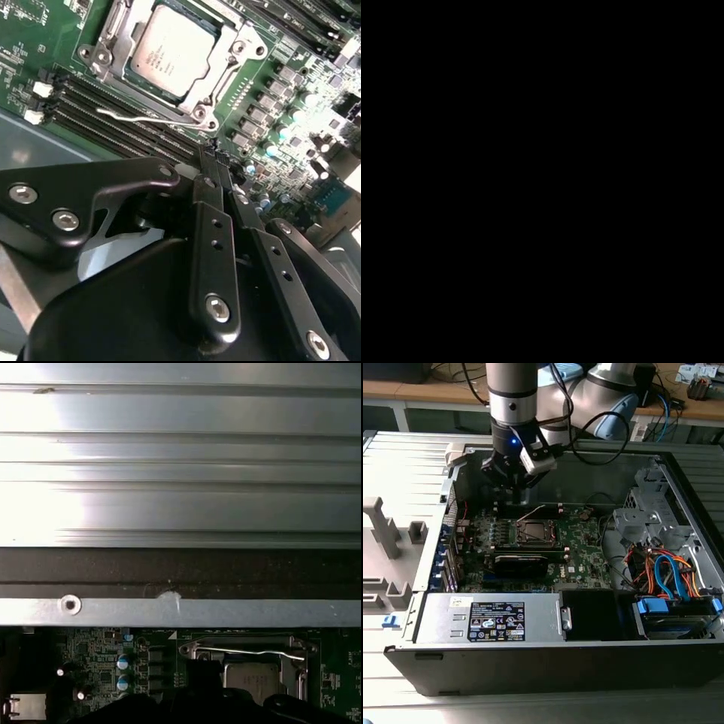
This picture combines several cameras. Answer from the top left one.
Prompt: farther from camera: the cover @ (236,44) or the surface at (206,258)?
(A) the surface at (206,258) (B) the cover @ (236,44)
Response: B

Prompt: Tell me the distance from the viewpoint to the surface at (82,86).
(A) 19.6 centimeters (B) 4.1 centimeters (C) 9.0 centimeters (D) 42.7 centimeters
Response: A

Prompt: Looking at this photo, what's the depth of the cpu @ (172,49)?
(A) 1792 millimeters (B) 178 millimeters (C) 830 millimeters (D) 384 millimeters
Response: B

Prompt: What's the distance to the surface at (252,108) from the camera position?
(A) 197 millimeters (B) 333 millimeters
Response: A

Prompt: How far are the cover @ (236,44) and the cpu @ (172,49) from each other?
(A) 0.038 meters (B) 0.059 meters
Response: A

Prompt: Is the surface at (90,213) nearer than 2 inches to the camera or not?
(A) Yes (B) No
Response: B

